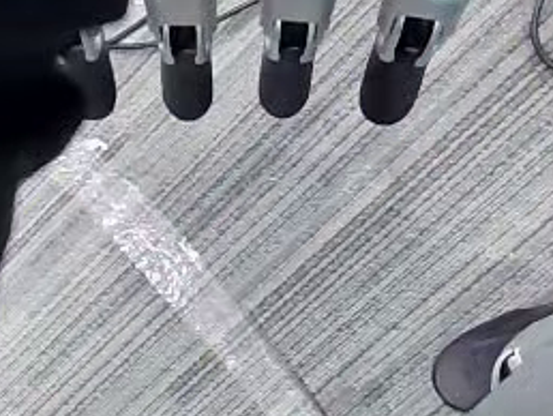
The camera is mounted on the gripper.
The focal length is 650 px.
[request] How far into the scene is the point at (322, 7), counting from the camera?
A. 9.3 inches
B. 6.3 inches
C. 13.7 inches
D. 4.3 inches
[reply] B
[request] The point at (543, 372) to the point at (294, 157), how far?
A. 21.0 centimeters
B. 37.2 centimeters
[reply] B
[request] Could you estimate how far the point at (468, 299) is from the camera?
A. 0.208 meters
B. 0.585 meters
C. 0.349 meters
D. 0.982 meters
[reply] B
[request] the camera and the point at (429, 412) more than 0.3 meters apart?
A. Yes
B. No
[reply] A
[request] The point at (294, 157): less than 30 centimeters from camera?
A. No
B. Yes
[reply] A
